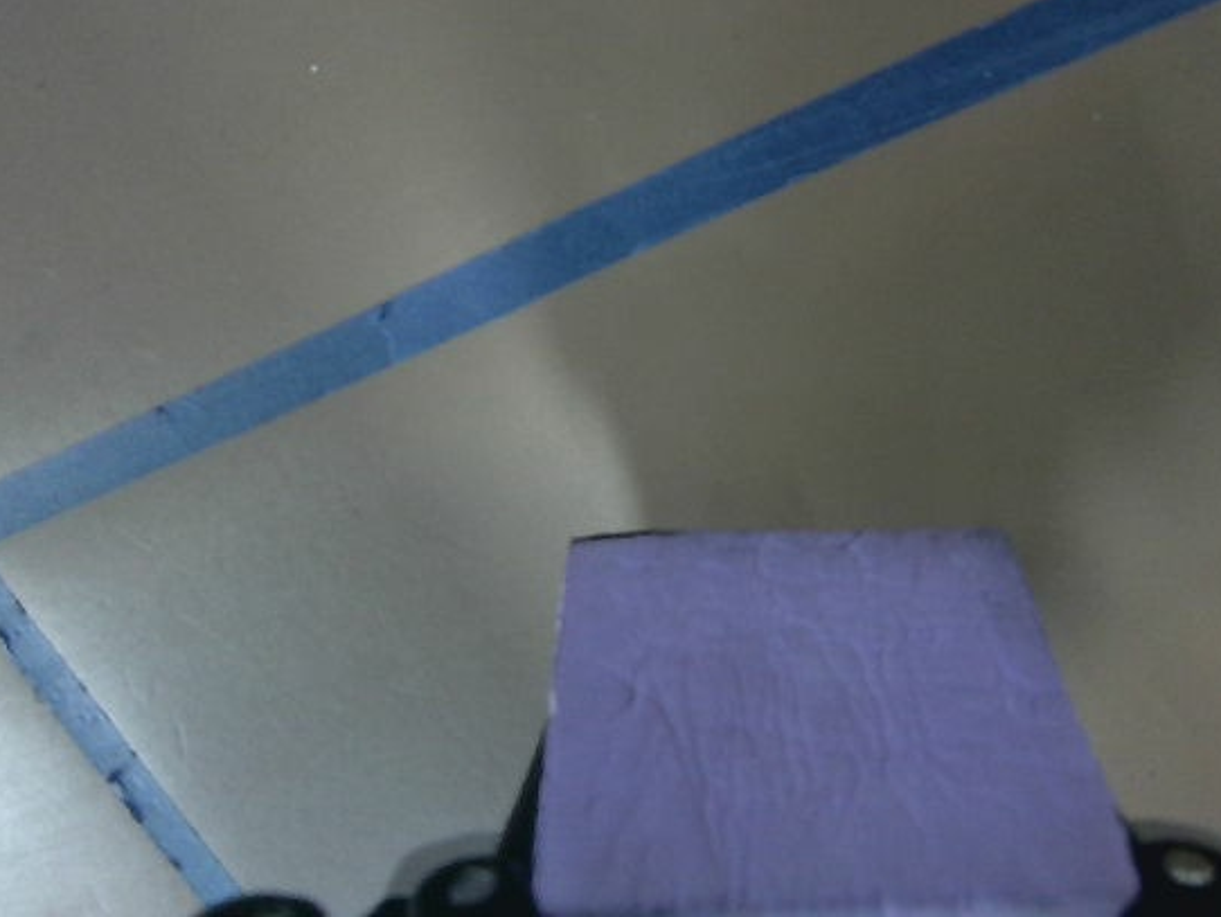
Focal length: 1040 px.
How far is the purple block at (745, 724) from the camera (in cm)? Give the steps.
True size ≈ 6.3 cm
Endpoints: (550, 724), (1077, 724)
Apparent size = 1077 − 550 = 527 px
Depth = focal length × true size / apparent size = 1040 × 6.3 / 527 = 12.4 cm
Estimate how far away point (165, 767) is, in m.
0.207
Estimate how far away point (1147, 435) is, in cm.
16.9
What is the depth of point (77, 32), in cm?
15.6
